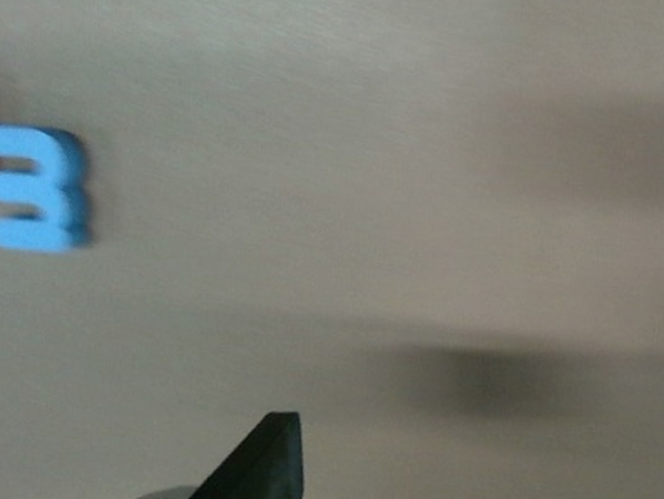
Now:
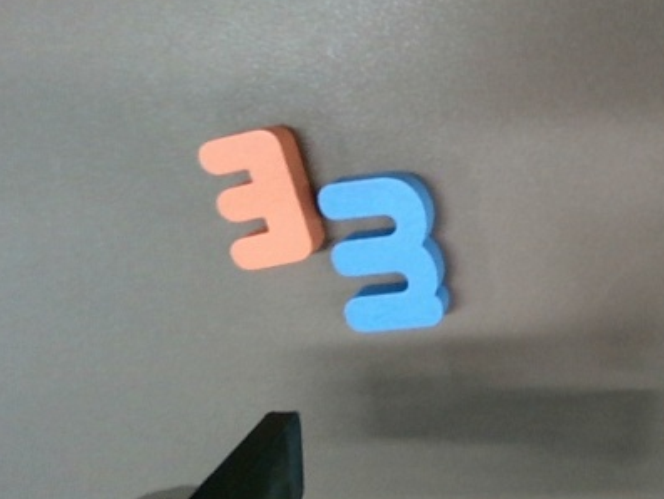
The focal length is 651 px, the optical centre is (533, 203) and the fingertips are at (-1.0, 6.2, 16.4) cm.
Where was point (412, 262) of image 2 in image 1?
[46, 199]
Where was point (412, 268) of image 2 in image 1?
[46, 204]
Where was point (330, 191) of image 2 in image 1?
out of view
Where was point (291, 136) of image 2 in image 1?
out of view
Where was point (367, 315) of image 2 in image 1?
[7, 234]
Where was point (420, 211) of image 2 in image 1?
[63, 162]
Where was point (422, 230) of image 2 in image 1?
[63, 177]
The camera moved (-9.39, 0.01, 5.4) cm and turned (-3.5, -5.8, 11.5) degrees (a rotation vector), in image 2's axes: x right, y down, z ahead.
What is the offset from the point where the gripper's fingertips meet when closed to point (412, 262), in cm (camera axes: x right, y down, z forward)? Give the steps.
Match in image 1: (46, 199)
Lens distortion: small
Corrected for the turn = (46, 199) rotated by (3.5, 5.8, -11.5) degrees = (147, 245)
Parallax in x = 147 - 412 = -265 px
Pixels from centre = 147 - 533 = -386 px
Depth = (focal length * move right - pixels from centre * move ahead) / parallax = (651 * (-9.39) - (-386) * 5.4) / (-265) = (-6112.89 - (-2084.4)) / (-265) = -4028.49 / (-265) = 15.2 cm
Right of the camera = (x - centre x) * depth / focal length = (412 - 533) * 15.2 / 651 = -2.8 cm
Down from the camera = (y - centre y) * depth / focal length = (262 - 203) * 15.2 / 651 = 1.4 cm
From the fingertips = (right, down, depth) - fingertips = (-2.8, 1.4, 15.2) - (-1.0, 6.2, 16.4) = (-1.8, -4.8, -1.2) cm
Between the fingers? no
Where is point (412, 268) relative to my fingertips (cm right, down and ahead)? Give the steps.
Match in image 1: (46, 204)
Lens distortion: small
Corrected for the turn = (46, 204) rotated by (3.5, 5.8, -11.5) degrees = (148, 250)
Parallax in x = 148 - 412 = -264 px
Pixels from centre = 148 - 533 = -385 px
Depth = (focal length * move right - pixels from centre * move ahead) / parallax = (651 * (-9.39) - (-385) * 5.4) / (-264) = (-6112.89 - (-2079)) / (-264) = -4033.89 / (-264) = 15.3 cm
Right of the camera = (x - centre x) * depth / focal length = (412 - 533) * 15.3 / 651 = -2.8 cm
Down from the camera = (y - centre y) * depth / focal length = (268 - 203) * 15.3 / 651 = 1.5 cm
From the fingertips = (right, down, depth) - fingertips = (-2.8, 1.5, 15.3) - (-1.0, 6.2, 16.4) = (-1.8, -4.7, -1.1) cm
Between the fingers? no
